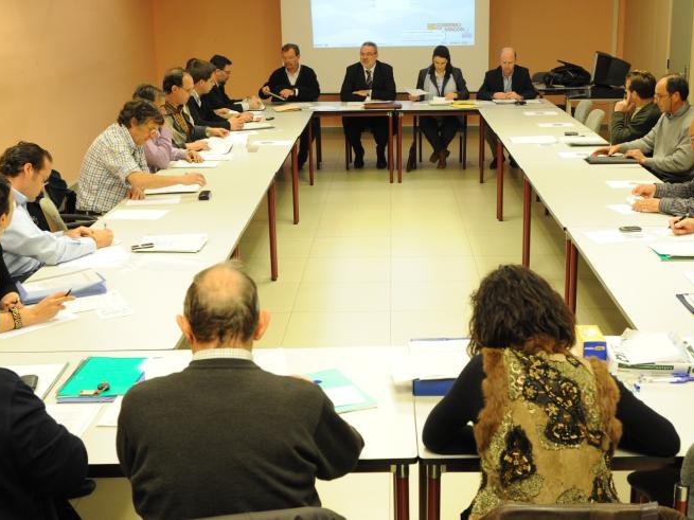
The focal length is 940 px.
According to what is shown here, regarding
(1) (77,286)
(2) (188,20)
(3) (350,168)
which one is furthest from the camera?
(2) (188,20)

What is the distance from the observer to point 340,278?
6098mm

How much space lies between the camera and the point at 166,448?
1.94 meters

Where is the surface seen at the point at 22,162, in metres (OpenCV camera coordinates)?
(-1.48, -0.44, 4.28)

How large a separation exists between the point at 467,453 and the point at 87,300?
70.6 inches

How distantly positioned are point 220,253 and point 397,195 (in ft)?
14.4

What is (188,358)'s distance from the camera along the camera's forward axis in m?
2.97

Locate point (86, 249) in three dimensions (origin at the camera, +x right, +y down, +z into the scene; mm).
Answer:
(-1165, -47, 4196)

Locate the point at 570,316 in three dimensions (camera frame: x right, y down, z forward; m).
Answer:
(0.54, 0.14, 2.25)

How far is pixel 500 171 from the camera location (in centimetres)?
730

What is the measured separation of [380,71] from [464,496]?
728 centimetres

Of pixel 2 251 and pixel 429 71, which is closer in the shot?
pixel 2 251

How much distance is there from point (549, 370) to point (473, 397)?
197 millimetres

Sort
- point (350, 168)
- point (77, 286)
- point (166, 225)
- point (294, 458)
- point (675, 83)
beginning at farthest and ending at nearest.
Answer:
point (350, 168)
point (675, 83)
point (166, 225)
point (77, 286)
point (294, 458)

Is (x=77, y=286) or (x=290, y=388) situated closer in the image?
(x=290, y=388)

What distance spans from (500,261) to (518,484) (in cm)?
437

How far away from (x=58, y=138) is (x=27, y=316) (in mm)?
5594

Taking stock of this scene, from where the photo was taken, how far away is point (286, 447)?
197 centimetres

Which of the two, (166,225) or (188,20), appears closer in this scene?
(166,225)

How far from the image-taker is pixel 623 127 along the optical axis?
23.4ft

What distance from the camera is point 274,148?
712cm

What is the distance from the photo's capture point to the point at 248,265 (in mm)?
6514

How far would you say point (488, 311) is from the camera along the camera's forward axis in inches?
89.1
